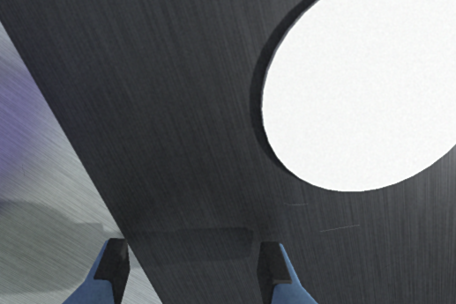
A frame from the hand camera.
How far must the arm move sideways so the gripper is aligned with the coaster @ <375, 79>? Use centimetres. Roughly 6.8 cm right for the coaster @ <375, 79>.
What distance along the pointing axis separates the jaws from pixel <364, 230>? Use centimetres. Close to 1.0 cm.
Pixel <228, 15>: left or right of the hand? For pixel <228, 15>, it's right.
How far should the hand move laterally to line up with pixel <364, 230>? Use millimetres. Roughly 84 mm right.
